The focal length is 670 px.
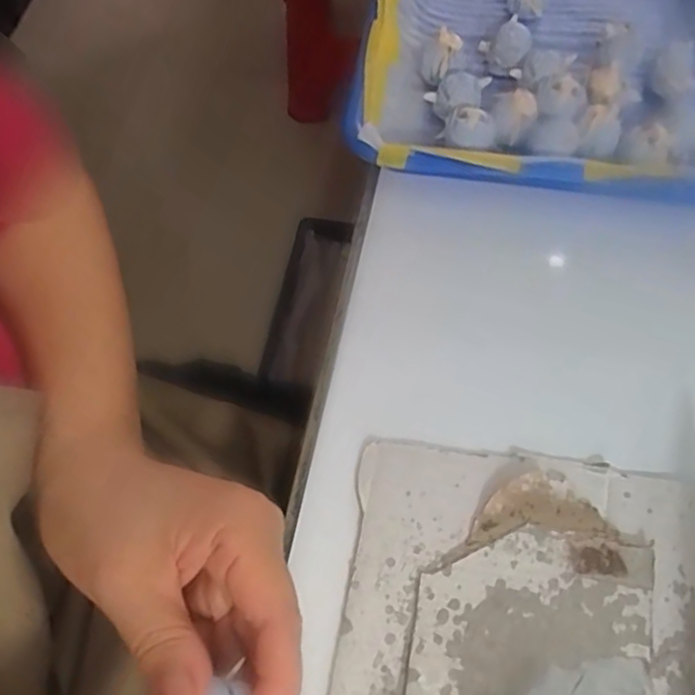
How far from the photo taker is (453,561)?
0.284 m

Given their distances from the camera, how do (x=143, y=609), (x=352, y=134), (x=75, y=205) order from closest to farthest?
(x=143, y=609), (x=75, y=205), (x=352, y=134)

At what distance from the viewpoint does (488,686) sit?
25.7 centimetres

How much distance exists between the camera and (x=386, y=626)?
10.76 inches

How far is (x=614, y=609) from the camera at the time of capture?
0.269 m

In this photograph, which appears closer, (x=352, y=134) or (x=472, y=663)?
(x=472, y=663)

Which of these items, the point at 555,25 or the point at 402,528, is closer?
the point at 402,528

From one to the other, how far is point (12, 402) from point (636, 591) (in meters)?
0.259

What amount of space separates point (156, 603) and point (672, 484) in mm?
233

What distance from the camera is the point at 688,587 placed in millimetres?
274

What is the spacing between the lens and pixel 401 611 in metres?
0.276

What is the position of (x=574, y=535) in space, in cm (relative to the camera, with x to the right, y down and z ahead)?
(10.2, 8.6, 28.6)

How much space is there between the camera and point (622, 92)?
0.390 m

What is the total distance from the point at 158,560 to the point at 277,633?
0.046m

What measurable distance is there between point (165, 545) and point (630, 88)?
1.161 ft

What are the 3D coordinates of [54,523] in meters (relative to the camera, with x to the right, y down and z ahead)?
(-0.100, 0.062, 0.226)

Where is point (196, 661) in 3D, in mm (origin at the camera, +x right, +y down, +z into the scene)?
(-48, 101, 201)

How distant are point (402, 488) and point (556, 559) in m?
0.076

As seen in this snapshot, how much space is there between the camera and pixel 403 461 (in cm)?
31.1

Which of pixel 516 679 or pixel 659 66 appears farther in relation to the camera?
pixel 659 66

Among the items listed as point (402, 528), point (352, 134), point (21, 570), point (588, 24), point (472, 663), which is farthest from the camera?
point (588, 24)

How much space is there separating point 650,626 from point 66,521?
0.237 m

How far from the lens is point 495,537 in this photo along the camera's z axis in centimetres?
28.8
